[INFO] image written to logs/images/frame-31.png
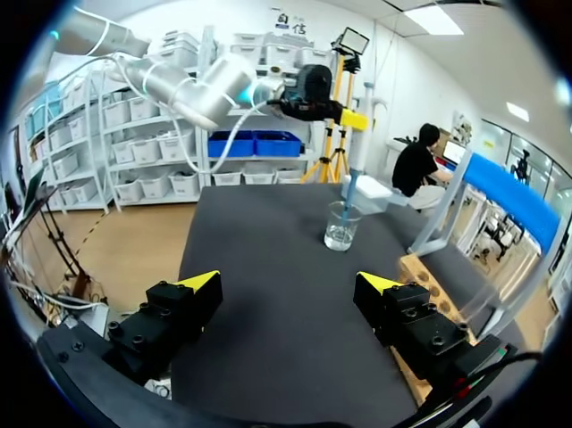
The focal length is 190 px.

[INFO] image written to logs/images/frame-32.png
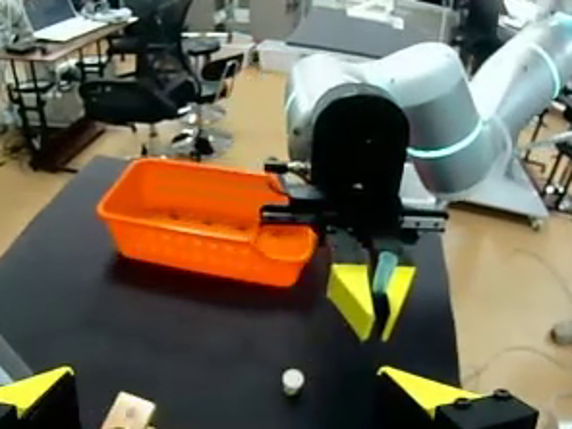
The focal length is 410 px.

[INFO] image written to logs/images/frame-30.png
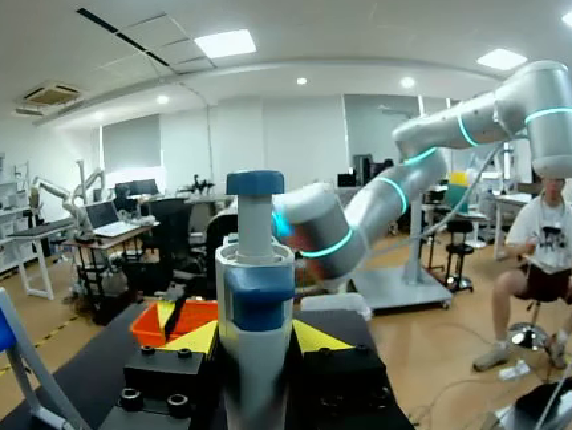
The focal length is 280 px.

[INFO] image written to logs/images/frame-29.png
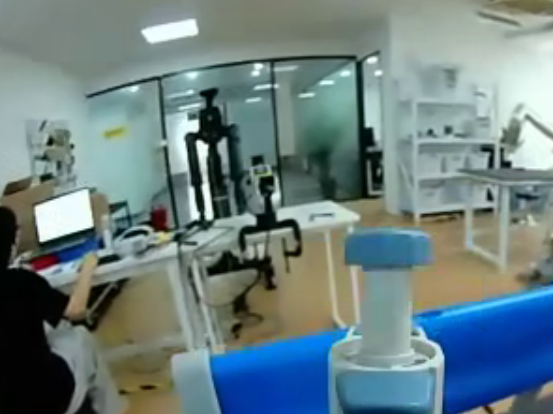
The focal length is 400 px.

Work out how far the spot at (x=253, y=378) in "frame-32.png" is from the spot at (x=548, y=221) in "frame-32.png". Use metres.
2.41 meters
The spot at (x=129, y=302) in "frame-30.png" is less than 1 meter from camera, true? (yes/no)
no
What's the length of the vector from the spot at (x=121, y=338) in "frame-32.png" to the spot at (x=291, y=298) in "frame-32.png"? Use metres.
0.23 meters
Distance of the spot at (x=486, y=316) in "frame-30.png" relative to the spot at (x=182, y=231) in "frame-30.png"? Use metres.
2.50 meters
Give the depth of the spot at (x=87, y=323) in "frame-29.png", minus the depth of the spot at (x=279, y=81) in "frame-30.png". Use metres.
-1.24 meters
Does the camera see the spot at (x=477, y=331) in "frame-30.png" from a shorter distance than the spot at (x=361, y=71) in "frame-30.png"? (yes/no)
yes
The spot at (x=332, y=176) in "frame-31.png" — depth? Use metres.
1.67 meters
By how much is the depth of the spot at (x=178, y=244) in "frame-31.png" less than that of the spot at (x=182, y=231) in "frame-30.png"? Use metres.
0.65 meters
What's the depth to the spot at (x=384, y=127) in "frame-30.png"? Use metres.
5.15 meters
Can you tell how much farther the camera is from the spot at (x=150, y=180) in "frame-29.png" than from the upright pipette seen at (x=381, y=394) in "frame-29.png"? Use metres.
5.58 meters
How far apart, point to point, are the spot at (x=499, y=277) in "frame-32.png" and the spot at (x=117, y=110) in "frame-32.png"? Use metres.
1.90 meters
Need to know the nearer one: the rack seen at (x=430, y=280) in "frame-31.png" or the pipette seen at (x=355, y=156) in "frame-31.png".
the rack
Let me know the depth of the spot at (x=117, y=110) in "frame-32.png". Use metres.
1.63 meters
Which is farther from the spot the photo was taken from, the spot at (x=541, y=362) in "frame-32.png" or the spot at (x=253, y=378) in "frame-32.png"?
the spot at (x=541, y=362) in "frame-32.png"
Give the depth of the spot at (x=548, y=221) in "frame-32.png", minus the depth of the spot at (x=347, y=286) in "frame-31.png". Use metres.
1.89 meters
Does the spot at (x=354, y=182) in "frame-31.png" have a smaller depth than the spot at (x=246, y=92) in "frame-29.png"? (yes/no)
yes
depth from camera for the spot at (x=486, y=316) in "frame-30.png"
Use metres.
1.74 meters
